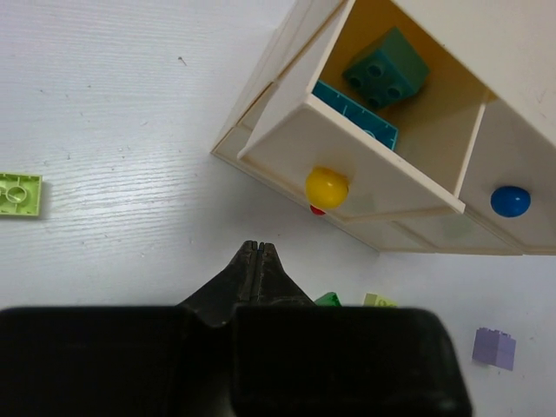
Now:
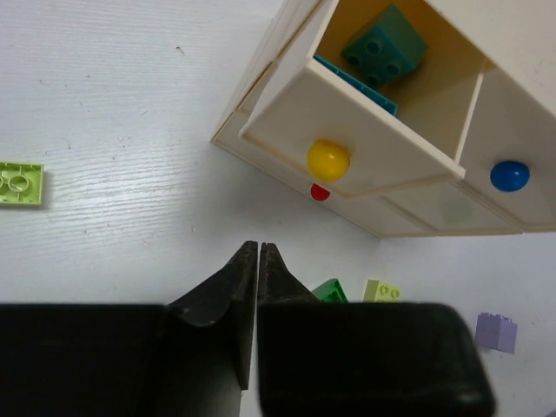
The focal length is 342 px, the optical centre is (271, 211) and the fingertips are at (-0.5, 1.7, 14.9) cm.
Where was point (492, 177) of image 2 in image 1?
[493, 202]
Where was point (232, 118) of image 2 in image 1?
[232, 133]
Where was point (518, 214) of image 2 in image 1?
[518, 236]
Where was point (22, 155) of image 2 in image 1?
[20, 166]
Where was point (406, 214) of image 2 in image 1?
[405, 230]
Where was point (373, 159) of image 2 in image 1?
[372, 188]
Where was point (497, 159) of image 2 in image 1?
[498, 183]
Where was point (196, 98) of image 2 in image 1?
[198, 109]
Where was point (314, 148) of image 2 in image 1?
[313, 175]
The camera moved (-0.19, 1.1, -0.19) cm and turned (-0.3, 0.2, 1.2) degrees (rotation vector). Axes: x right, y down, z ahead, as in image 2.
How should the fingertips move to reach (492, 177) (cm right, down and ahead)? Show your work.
Match in image 1: (493, 202)
Lens distortion: small
Corrected for the turn = (493, 202) rotated by (0.3, -0.2, -1.2) degrees = (491, 196)
Disparity in y = 196 - 177 = 19 px
Pixels from centre = 196 - 211 = -15 px
Depth = (focal length * move down - pixels from centre * move ahead) / disparity = (342 * 1.1 - (-15) * (-0.19)) / 19 = (376.2 - 2.85) / 19 = 373.35 / 19 = 19.7 cm
Right of the camera = (x - centre x) * depth / focal length = (492 - 271) * 19.7 / 342 = 12.7 cm
Down from the camera = (y - centre y) * depth / focal length = (177 - 211) * 19.7 / 342 = -2.0 cm
Offset = (right, down, depth) - fingertips = (12.7, -2.0, 19.7) - (-0.5, 1.7, 14.9) = (13.2, -3.7, 4.8) cm
Between the fingers? no
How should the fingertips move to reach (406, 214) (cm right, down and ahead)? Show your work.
Match in image 1: (405, 230)
Lens distortion: small, but there's too little parallax to triangulate reliably
Estimated depth ~ 31.4 cm
Right of the camera = (x - centre x) * depth / focal length = (406 - 271) * 31.4 / 342 = 12.4 cm
Down from the camera = (y - centre y) * depth / focal length = (214 - 211) * 31.4 / 342 = 0.3 cm
Offset = (right, down, depth) - fingertips = (12.4, 0.3, 31.4) - (-0.5, 1.7, 14.9) = (12.9, -1.4, 16.5) cm
Between the fingers? no
